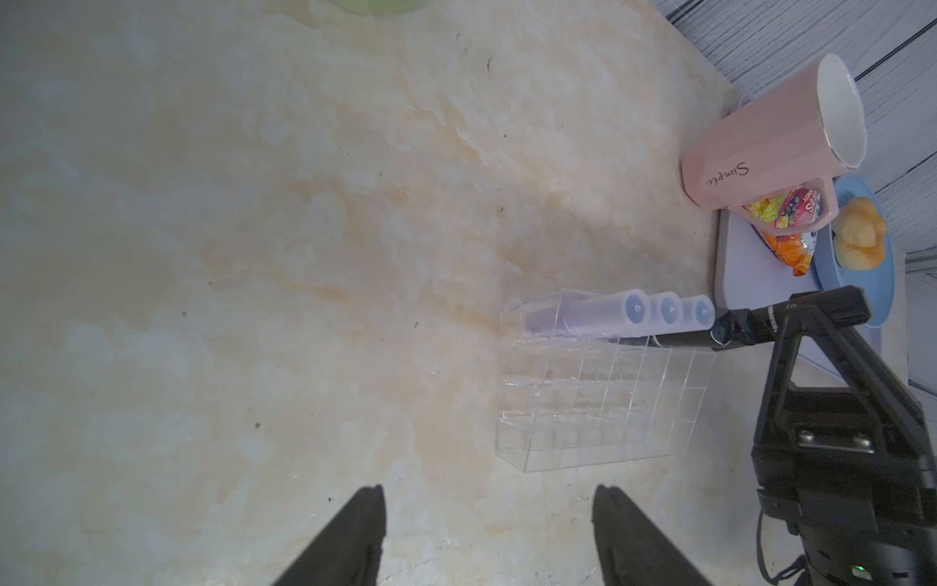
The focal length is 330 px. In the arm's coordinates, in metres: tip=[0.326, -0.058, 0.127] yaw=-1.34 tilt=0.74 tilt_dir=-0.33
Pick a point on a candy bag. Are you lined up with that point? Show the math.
Candy bag: at (792, 208)
Where the gripper would land if lowered straight down: (397, 426)
Gap right in the picture ~ 0.370 m
Gap up in the picture ~ 0.174 m
Picture right, in the arm's axes = (cos(yaw), sin(yaw)) = (cos(-1.34), sin(-1.34)) = (0.229, -0.973)
Picture up, in the arm's axes = (-sin(yaw), cos(yaw)) = (0.973, 0.229)
Move = gap right * picture right + gap up * picture up = 0.370 * (0.229, -0.973) + 0.174 * (0.973, 0.229) = (0.254, -0.320) m
Target = tip + move = (0.326, -0.058) + (0.254, -0.320) = (0.580, -0.378) m
Distance to move = sqrt(0.254**2 + (-0.320)**2) = 0.409 m
Lined up (within 0.02 m)? 0.409 >= 0.02, so no
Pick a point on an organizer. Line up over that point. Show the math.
Organizer: at (597, 401)
Where the gripper would land if lowered straight down: (397, 426)
Gap right in the picture ~ 0.155 m
Gap up in the picture ~ 0.006 m
Picture right, in the arm's axes = (cos(yaw), sin(yaw)) = (cos(-1.34), sin(-1.34)) = (0.229, -0.973)
Picture up, in the arm's axes = (-sin(yaw), cos(yaw)) = (0.973, 0.229)
Move = gap right * picture right + gap up * picture up = 0.155 * (0.229, -0.973) + 0.006 * (0.973, 0.229) = (0.041, -0.149) m
Target = tip + move = (0.326, -0.058) + (0.041, -0.149) = (0.367, -0.207) m
Distance to move = sqrt(0.041**2 + (-0.149)**2) = 0.155 m
Lined up before moving (within 0.02 m)? 0.155 >= 0.02, so no
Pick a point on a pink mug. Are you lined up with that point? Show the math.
Pink mug: at (792, 139)
Where the gripper would land if lowered straight down: (397, 426)
Gap right in the picture ~ 0.264 m
Gap up in the picture ~ 0.188 m
Picture right, in the arm's axes = (cos(yaw), sin(yaw)) = (cos(-1.34), sin(-1.34)) = (0.229, -0.973)
Picture up, in the arm's axes = (-sin(yaw), cos(yaw)) = (0.973, 0.229)
Move = gap right * picture right + gap up * picture up = 0.264 * (0.229, -0.973) + 0.188 * (0.973, 0.229) = (0.243, -0.214) m
Target = tip + move = (0.326, -0.058) + (0.243, -0.214) = (0.569, -0.272) m
Distance to move = sqrt(0.243**2 + (-0.214)**2) = 0.324 m
Lined up (within 0.02 m)? 0.324 >= 0.02, so no
